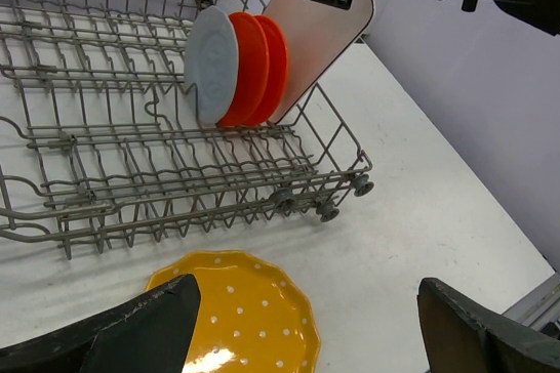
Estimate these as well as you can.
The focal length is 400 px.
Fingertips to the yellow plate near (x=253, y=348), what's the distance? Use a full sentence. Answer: From the end effector fingertips to the yellow plate near (x=253, y=348) it is 11.8 in.
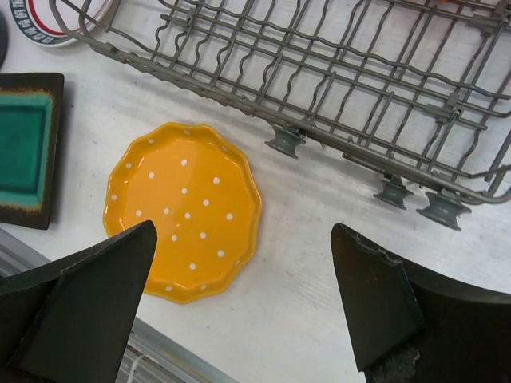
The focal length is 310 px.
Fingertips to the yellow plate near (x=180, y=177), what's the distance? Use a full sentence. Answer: From the end effector fingertips to the yellow plate near (x=180, y=177) it is 8.9 in.
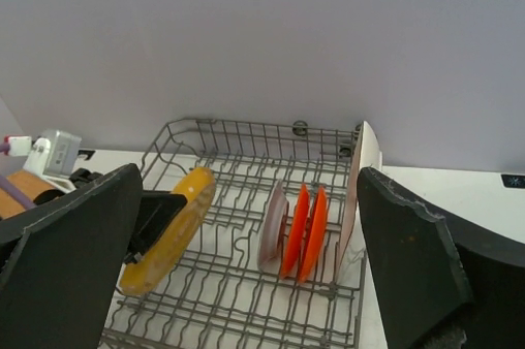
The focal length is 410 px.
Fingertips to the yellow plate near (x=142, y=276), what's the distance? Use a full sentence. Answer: From the end effector fingertips to the yellow plate near (x=142, y=276) it is 14.8 in.
